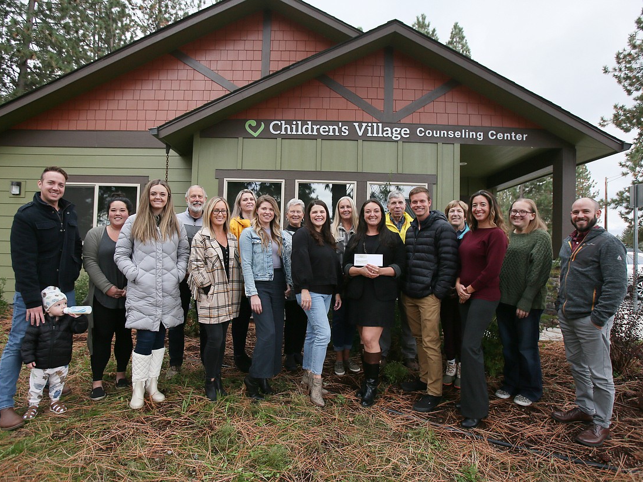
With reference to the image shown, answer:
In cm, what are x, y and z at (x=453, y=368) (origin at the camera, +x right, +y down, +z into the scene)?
(139, 134, 399)

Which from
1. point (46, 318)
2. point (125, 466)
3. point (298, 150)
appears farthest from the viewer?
point (298, 150)

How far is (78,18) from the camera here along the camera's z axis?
1651 centimetres

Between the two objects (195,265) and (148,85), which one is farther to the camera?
(148,85)

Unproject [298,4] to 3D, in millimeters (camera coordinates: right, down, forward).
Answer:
(-493, -5076, 8127)

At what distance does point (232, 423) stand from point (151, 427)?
65cm

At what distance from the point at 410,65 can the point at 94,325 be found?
6.74 m

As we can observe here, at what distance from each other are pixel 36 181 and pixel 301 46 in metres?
6.39

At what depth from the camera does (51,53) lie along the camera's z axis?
15.1 m

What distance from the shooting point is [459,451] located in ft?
9.37

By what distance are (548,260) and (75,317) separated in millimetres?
4277

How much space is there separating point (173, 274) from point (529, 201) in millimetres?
3456

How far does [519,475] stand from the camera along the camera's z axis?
8.71ft

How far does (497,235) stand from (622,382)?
2621 millimetres

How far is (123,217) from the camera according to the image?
12.0ft

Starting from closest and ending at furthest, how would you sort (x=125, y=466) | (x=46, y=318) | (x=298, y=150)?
(x=125, y=466)
(x=46, y=318)
(x=298, y=150)

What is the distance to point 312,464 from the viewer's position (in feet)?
8.77

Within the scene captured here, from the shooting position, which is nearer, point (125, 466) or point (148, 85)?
point (125, 466)

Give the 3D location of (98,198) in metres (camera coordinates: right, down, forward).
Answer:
(-4.63, -0.89, 7.80)

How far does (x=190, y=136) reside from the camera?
710 centimetres

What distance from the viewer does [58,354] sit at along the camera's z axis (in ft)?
10.2

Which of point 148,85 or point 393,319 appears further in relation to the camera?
point 148,85

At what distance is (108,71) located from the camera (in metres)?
7.65
